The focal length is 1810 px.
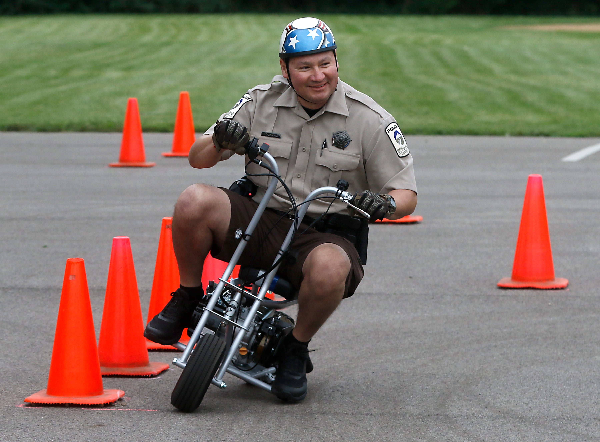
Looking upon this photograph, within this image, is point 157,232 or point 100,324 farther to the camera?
point 157,232

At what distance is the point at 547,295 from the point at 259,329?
4.35 metres

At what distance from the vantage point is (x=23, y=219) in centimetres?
1675

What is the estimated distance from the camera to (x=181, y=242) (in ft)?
27.0

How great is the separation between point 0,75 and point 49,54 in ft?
32.7

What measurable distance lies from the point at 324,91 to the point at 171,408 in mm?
1653

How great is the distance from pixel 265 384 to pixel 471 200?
1086 cm

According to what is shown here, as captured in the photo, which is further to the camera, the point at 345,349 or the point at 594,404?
the point at 345,349

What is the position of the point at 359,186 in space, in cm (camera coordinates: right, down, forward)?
(29, -17, 877)

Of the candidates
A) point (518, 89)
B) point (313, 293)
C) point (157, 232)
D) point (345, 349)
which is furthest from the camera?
point (518, 89)

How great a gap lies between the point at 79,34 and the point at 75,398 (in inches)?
2568

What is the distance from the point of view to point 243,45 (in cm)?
6200

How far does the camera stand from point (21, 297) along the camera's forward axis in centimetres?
1176

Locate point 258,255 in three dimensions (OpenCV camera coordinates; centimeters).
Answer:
(-20, 16, 841)

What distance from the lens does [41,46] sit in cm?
6147

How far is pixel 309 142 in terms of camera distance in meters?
8.58

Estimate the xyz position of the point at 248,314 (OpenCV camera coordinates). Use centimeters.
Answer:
(-23, 42, 802)

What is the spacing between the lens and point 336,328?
10.7 m

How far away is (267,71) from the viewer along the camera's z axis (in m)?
48.1

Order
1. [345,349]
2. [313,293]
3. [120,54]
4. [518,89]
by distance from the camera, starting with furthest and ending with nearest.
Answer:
[120,54] → [518,89] → [345,349] → [313,293]

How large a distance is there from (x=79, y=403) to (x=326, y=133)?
177 cm

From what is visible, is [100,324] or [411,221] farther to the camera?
[411,221]

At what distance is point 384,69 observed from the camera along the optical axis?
4966 cm
